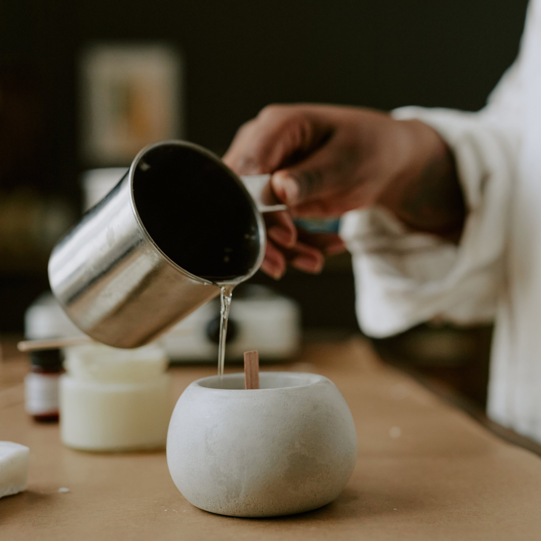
Could you tell me the width of the wooden stirring stick at (52, 343) in millimeters? No need to be exact. Reply in plain English.
Answer:
Side to side, the width of the wooden stirring stick at (52, 343) is about 8 millimetres.
Teleop here, how wide is the blurred white candle at (114, 399) so I can set the jaws in millimeters? No need to be exact. Reply in plain English.
Answer:
Edge to edge, the blurred white candle at (114, 399) spans 72 millimetres.
Out of the stainless steel pitcher at (159, 244) and the wooden stirring stick at (52, 343), which one is the farther away? Reply in plain English.
Answer:
Between the stainless steel pitcher at (159, 244) and the wooden stirring stick at (52, 343), the object deeper in the scene is the wooden stirring stick.
How broad is the stainless steel pitcher at (159, 244) in millimeters? No need to be exact. Reply in plain English.
Answer:
For the stainless steel pitcher at (159, 244), the width is 84 millimetres.
Could you tell me the width of the concrete candle container at (261, 443) in millimeters? No need to be exact. Reply in plain English.
Answer:
The real width of the concrete candle container at (261, 443) is roughly 95 millimetres.
